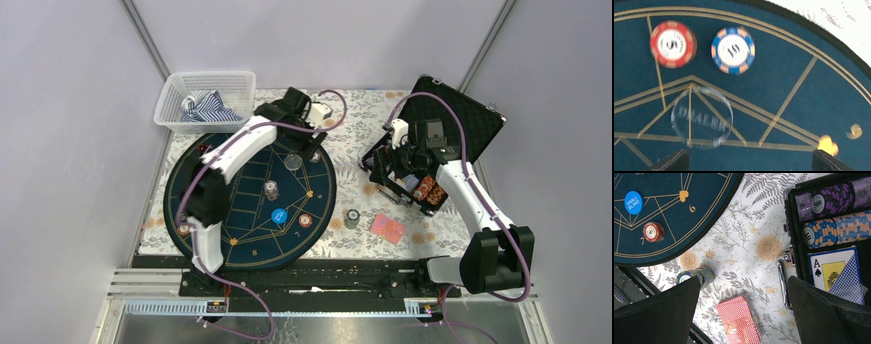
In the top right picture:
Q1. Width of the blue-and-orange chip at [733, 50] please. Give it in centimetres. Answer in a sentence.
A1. Width-wise, the blue-and-orange chip at [733, 50] comes in at 4.1 cm.

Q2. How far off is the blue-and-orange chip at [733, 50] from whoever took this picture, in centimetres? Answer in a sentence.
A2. From the viewpoint of this photo, the blue-and-orange chip at [733, 50] is 23.5 cm away.

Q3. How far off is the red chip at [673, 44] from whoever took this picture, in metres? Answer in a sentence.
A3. The z-distance from the camera to the red chip at [673, 44] is 0.234 m.

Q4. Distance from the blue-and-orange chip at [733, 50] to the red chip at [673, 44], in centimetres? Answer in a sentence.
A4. The red chip at [673, 44] and the blue-and-orange chip at [733, 50] are 5.5 cm apart.

